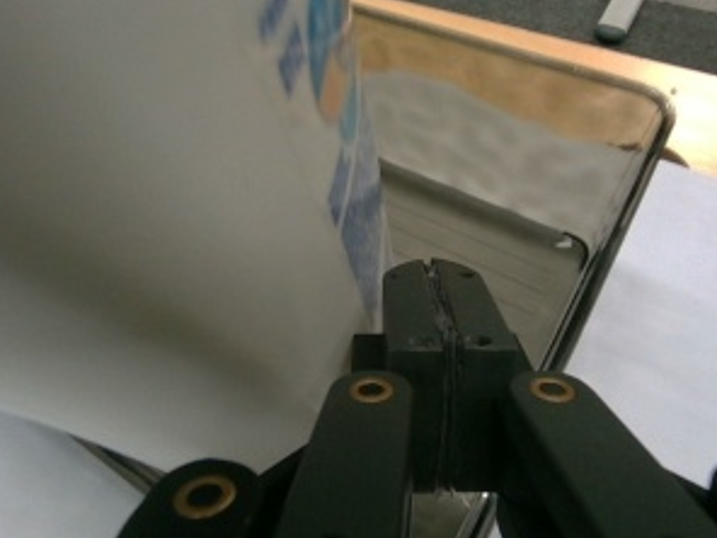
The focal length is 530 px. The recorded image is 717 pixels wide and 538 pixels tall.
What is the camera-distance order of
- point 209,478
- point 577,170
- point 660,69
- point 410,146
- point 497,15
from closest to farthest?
point 209,478, point 577,170, point 410,146, point 660,69, point 497,15

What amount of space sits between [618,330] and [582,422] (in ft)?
0.46

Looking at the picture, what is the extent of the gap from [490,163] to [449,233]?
0.108 ft

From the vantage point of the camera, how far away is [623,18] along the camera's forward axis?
117.6 cm

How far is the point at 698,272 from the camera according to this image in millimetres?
194

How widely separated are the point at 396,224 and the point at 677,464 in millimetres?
133

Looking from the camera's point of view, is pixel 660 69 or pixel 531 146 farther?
pixel 660 69

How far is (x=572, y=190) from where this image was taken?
189 mm

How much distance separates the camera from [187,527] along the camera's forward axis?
53mm

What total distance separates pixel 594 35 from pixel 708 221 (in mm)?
1178

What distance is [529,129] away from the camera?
180 millimetres

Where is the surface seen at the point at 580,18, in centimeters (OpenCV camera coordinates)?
(52.9, -59.8, 123.1)

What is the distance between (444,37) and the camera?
169mm

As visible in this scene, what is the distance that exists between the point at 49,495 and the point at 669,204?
0.849ft

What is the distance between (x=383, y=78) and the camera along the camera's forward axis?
0.20 m

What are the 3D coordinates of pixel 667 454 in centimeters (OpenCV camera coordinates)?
(10.0, 6.0, 16.5)

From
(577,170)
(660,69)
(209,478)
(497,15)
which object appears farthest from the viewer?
(497,15)

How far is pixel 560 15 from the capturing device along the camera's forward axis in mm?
1244

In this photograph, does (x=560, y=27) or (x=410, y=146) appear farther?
(x=560, y=27)

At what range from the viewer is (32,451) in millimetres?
194

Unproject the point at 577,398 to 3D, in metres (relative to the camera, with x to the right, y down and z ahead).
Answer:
(0.029, 0.017, 0.069)

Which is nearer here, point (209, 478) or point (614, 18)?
point (209, 478)

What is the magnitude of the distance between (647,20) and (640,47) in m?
0.09
